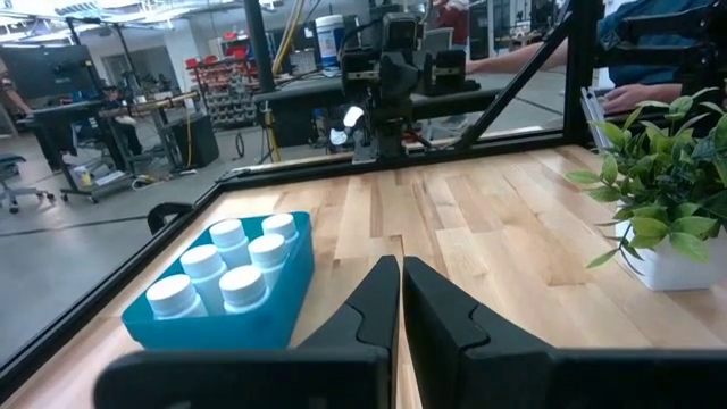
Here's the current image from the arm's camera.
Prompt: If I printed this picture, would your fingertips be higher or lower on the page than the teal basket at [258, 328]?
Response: higher

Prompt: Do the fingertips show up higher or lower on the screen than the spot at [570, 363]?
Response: higher

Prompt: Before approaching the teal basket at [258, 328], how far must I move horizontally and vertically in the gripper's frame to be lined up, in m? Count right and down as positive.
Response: [-0.099, 0.138]

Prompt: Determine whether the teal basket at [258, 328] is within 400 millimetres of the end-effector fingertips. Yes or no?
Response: yes

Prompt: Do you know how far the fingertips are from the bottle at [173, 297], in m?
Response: 0.257

